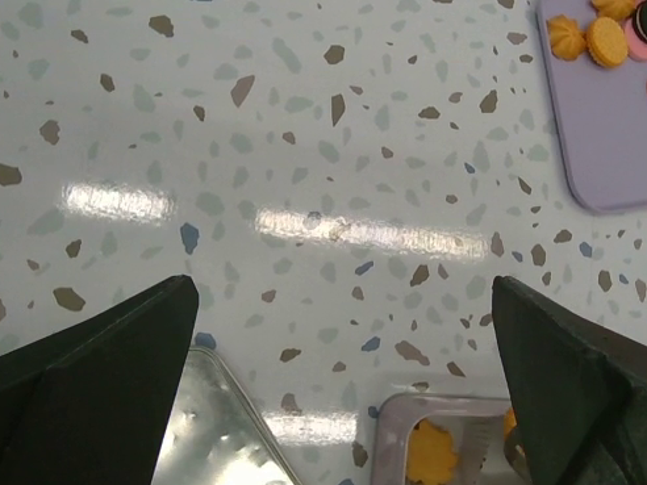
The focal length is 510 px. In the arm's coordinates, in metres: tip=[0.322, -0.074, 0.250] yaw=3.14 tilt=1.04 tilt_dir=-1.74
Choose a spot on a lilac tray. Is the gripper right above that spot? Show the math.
Lilac tray: pixel (629, 151)
Going straight down, the gripper lands at: (267, 289)
Error right in the image ~ 0.331 m
Error up in the image ~ 0.128 m
Image right, in the arm's axes = (cos(yaw), sin(yaw)) = (cos(3.14), sin(3.14)) = (-1.000, 0.002)
Image up, in the arm's axes = (-sin(yaw), cos(yaw)) = (-0.002, -1.000)
Move = error right * image right + error up * image up = 0.331 * (-1.000, 0.002) + 0.128 * (-0.002, -1.000) = (-0.331, -0.127) m
Goal = tip + move = (0.322, -0.074) + (-0.331, -0.127) = (-0.009, -0.201) m
Length of the move = sqrt((-0.331)**2 + (-0.127)**2) = 0.355 m
Lined up (within 0.02 m)? 0.355 >= 0.02, so no
